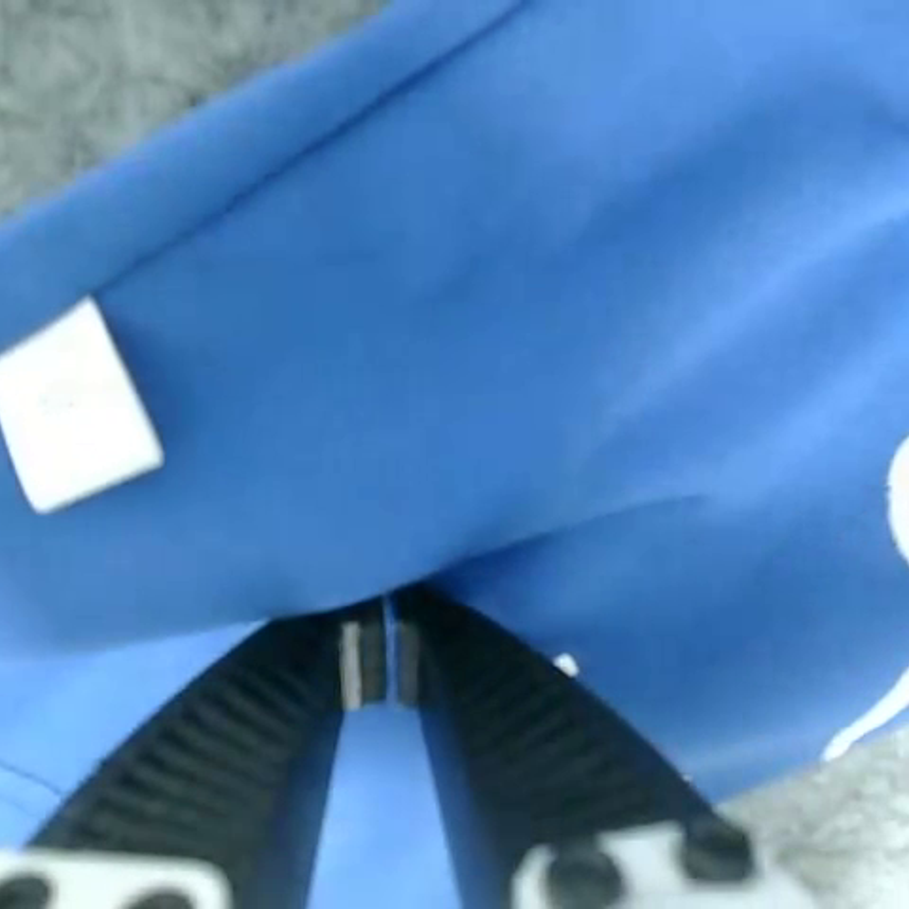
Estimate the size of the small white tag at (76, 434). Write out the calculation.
Actual span ≈ 2.0 cm
Opposite edges: (31, 336), (102, 489)
Span in pixels = √((102 - 31)² + (489 - 336)²) = 169 px
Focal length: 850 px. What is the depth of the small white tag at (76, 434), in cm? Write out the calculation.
Depth = focal length × actual span / span in pixels = 850 × 2.0 / 169 = 10.1 cm
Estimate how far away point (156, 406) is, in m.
0.103
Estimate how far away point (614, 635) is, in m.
0.125
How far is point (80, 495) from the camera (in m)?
0.107
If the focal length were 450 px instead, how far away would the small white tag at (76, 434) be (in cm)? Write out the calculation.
Depth = focal length × actual span / span in pixels = 450 × 2.0 / 169 = 5.3 cm
